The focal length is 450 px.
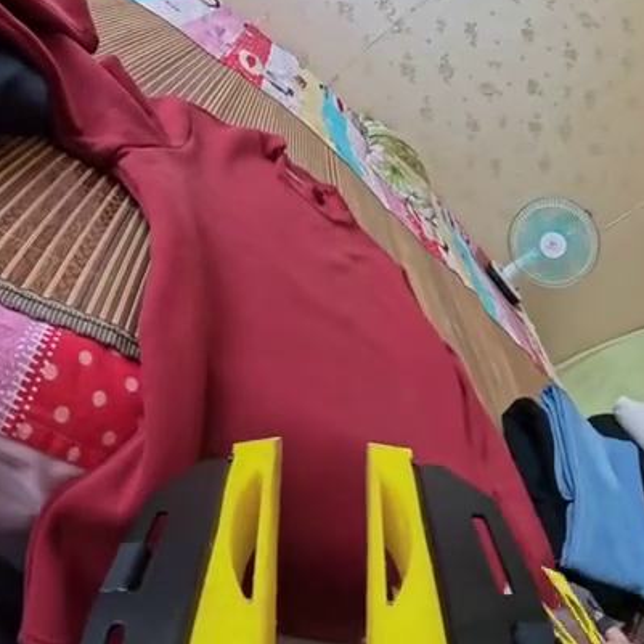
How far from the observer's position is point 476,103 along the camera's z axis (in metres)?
1.64

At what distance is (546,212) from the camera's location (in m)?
1.69

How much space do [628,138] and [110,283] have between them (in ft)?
7.08

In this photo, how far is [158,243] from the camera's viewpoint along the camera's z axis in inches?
11.31

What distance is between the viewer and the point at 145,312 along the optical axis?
249 millimetres

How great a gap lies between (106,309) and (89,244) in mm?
59

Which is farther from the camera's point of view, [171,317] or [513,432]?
[513,432]

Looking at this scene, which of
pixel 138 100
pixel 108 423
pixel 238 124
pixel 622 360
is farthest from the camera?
pixel 622 360

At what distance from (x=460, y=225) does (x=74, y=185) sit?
5.878 feet

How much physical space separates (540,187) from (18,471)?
2.06 m

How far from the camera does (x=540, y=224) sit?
1.71 m

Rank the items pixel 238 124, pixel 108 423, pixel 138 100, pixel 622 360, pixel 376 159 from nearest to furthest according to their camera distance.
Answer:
pixel 108 423 → pixel 138 100 → pixel 238 124 → pixel 376 159 → pixel 622 360

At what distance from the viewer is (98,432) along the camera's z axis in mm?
216

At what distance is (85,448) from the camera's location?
21.0 cm

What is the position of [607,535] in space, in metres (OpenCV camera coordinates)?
(0.430, 0.289, 0.534)

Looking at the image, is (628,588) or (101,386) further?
(628,588)

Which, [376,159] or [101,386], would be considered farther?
[376,159]

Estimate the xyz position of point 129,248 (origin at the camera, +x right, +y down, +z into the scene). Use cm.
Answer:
(-13.4, -5.7, 30.7)

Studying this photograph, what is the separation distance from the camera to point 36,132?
0.31 metres

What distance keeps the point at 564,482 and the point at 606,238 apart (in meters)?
1.79

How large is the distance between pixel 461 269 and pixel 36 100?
1.26 meters

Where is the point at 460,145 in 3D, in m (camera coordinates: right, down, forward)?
(0.529, -0.720, 1.730)

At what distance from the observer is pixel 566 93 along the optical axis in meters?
1.59
